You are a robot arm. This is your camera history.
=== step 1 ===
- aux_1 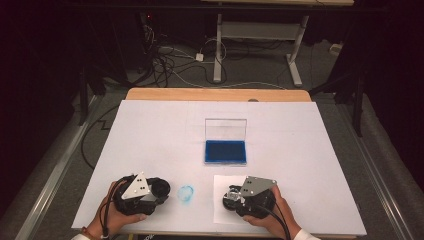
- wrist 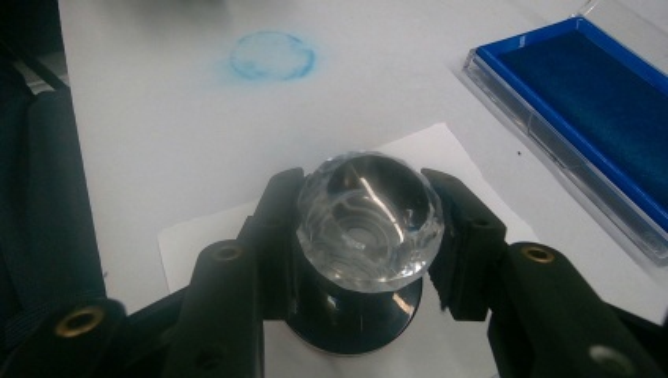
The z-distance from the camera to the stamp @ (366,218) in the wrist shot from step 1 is 3.4 inches.
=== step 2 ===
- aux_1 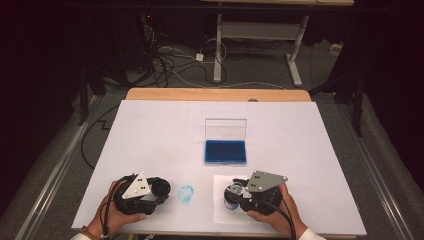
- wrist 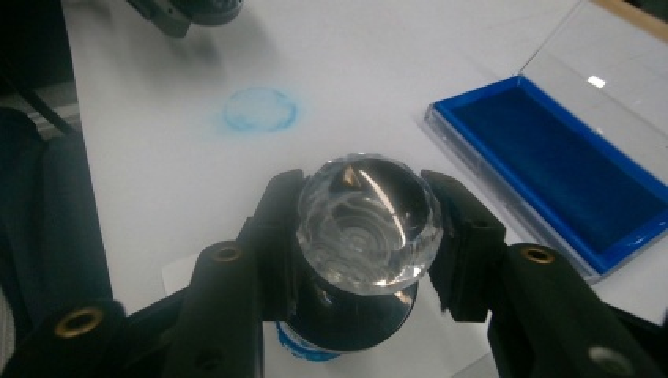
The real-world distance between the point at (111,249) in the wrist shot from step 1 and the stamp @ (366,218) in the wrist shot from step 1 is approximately 4.3 inches.
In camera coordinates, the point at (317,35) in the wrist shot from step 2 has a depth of 11.5 inches.
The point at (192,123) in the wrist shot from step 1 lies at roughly 6.7 inches from the camera.
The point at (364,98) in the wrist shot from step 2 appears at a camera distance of 9.8 inches.
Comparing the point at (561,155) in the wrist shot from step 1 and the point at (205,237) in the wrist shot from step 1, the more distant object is the point at (561,155) in the wrist shot from step 1.
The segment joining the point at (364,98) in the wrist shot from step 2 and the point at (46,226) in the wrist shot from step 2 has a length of 8.5 inches.
